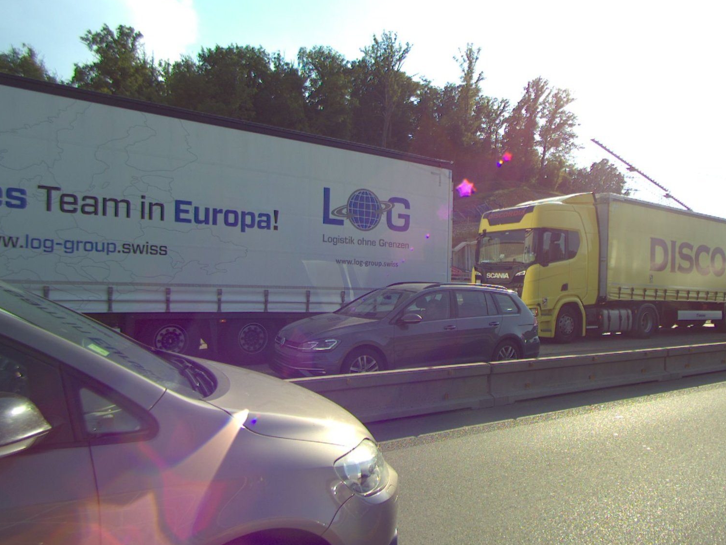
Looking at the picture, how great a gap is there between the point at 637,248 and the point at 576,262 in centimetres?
289

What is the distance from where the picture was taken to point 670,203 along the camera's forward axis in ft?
50.0

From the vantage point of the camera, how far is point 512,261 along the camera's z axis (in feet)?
40.0

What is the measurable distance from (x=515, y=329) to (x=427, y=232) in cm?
319

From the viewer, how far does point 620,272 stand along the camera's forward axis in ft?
45.1

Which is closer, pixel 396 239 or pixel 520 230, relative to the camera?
pixel 396 239

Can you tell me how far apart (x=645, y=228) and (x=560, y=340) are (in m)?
5.09

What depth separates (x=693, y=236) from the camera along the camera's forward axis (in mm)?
16072

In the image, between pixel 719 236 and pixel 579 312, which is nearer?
pixel 579 312

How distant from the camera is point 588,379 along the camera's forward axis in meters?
6.84

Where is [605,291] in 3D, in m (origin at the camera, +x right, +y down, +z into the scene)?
(6.87, 0.53, 13.32)

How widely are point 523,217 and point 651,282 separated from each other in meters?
5.70

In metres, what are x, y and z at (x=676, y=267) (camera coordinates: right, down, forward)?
(10.30, -0.17, 15.41)

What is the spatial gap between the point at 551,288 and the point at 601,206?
300cm

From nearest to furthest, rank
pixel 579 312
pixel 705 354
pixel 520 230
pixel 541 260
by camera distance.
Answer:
1. pixel 705 354
2. pixel 541 260
3. pixel 579 312
4. pixel 520 230

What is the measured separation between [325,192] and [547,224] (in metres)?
6.47

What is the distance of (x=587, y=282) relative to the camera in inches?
513

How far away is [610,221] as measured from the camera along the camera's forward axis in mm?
13545

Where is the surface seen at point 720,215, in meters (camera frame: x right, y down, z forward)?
(13.03, -1.97, 17.06)

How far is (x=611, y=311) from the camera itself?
539 inches

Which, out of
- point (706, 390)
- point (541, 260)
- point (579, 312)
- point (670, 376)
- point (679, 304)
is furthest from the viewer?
point (679, 304)

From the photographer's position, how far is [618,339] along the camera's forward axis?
12972 mm

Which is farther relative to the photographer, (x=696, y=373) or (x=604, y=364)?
(x=696, y=373)
